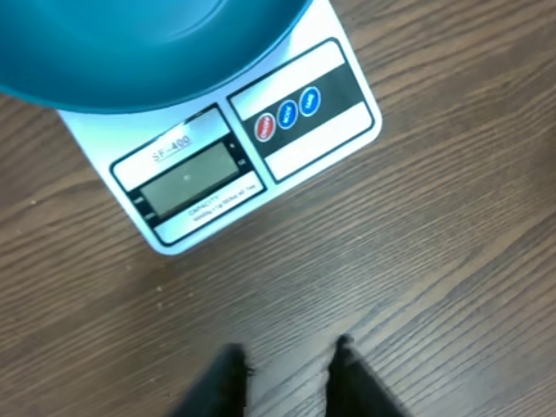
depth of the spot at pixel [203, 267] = 25.9 cm
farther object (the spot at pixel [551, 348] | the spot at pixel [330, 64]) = the spot at pixel [551, 348]
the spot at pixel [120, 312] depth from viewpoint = 25.9 cm
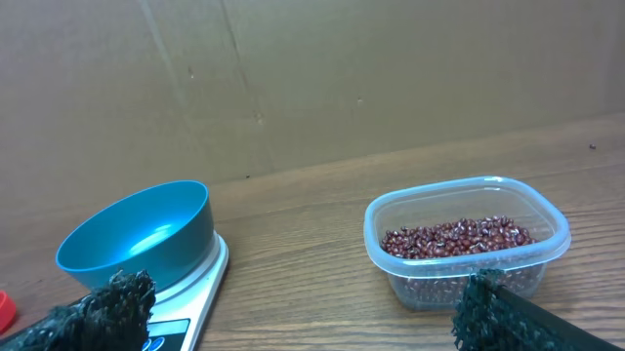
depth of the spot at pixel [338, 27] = 51.7 cm
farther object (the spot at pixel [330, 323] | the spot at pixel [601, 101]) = the spot at pixel [601, 101]
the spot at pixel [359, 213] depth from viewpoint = 44.9 cm
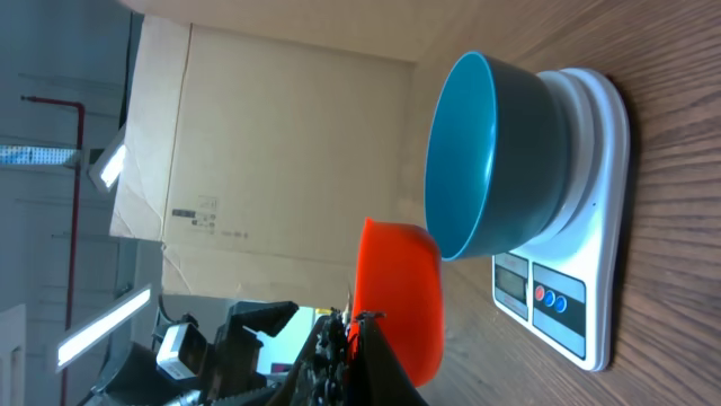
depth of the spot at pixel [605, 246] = 23.7 cm
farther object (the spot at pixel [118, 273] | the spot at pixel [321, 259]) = the spot at pixel [118, 273]
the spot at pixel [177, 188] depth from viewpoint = 111.2 cm
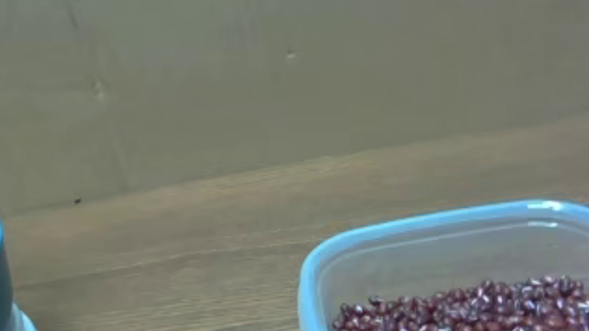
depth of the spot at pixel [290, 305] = 41.3 cm
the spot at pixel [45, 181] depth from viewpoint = 61.5 cm
